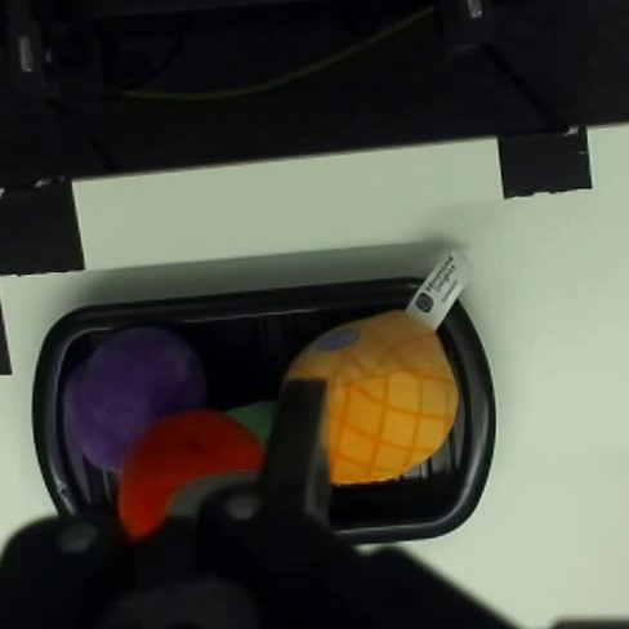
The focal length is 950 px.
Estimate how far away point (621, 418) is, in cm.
55.8
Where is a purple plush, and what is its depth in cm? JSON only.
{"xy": [134, 393], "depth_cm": 48.9}
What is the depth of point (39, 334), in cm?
54.6
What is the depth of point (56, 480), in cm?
53.2
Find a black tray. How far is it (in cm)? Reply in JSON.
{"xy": [244, 340], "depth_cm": 53.3}
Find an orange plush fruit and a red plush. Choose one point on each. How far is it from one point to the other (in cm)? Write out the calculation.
Orange plush fruit: pixel (392, 406), depth ≈ 46.7 cm
Red plush: pixel (186, 449), depth ≈ 45.4 cm
Difference in the image plane ≈ 10.1 cm
Depth difference = 46.7 − 45.4 = 1.3 cm
Straight-line distance = √(difference in the image plane² + depth difference²) = √(10.1² + 1.3²) = 10.2 cm
